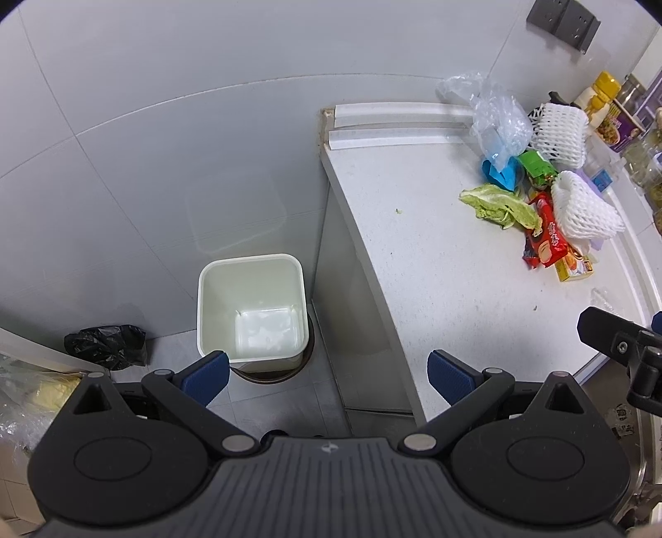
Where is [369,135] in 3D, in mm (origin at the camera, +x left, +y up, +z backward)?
(-56, 208, -395)

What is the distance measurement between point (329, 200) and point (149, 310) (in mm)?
538

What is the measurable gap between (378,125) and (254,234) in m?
0.296

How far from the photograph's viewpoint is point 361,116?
358mm

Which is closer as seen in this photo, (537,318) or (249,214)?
(537,318)

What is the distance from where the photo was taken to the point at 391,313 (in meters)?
0.315

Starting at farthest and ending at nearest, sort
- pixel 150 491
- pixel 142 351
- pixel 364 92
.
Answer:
pixel 142 351, pixel 364 92, pixel 150 491

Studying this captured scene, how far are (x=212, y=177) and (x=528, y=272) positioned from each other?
469 mm

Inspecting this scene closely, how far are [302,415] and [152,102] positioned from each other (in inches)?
35.23

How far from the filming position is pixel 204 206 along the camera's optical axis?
43.6cm

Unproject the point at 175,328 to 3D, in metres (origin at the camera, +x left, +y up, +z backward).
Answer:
(0.473, -0.140, -0.838)

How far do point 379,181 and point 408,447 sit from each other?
36.2 cm

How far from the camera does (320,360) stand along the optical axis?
96.5 centimetres

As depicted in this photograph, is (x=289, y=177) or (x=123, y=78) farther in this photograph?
(x=289, y=177)

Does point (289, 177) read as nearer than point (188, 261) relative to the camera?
Yes

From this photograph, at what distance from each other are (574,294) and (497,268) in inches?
6.78

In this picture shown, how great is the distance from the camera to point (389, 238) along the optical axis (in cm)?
34.6

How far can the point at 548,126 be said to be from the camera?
34.0cm

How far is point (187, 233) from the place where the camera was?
0.477m

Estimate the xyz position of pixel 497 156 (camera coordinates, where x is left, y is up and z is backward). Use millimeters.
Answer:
(-224, 168, -338)

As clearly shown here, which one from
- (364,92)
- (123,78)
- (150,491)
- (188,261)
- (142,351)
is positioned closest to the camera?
(150,491)

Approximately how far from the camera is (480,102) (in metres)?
0.325

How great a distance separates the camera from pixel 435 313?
12.70 inches
